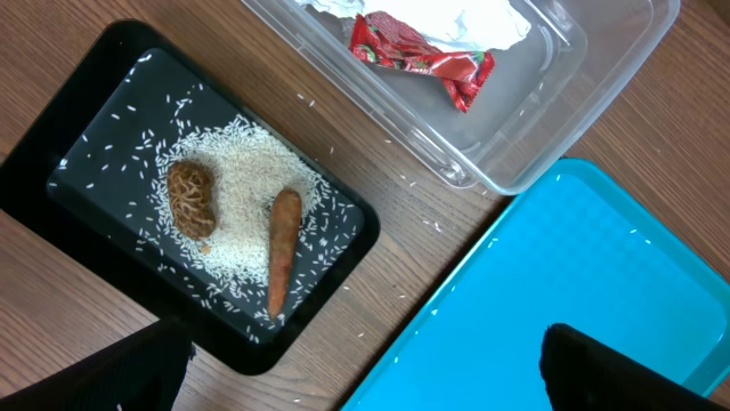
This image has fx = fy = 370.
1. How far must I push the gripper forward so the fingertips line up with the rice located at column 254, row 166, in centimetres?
Close to 24.6 centimetres.
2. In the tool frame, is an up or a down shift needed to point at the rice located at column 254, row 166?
In the tool frame, the vertical direction toward the rice located at column 254, row 166 is down.
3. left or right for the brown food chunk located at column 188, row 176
Left for the brown food chunk located at column 188, row 176.
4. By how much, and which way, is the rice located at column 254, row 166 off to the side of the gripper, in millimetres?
Roughly 101 millimetres to the left for the rice located at column 254, row 166.
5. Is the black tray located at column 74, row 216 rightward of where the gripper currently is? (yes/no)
No.
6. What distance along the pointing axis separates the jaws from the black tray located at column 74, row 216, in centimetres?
Close to 21.9 centimetres.
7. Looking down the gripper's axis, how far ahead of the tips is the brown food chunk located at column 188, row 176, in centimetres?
21.7 centimetres forward.
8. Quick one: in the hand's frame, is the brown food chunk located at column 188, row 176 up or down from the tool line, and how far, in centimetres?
The gripper's vertical error to the brown food chunk located at column 188, row 176, expressed in its own frame, is 4.1 centimetres down.
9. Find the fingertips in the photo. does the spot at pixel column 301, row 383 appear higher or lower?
The spot at pixel column 301, row 383 is lower in the photo.
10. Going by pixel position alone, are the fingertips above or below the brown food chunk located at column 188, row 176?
In the photo, the fingertips are below the brown food chunk located at column 188, row 176.
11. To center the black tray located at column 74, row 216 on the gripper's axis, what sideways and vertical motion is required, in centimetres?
Aligning the claw with the black tray located at column 74, row 216 in the gripper frame takes 26.1 centimetres to the left and 8.0 centimetres down.
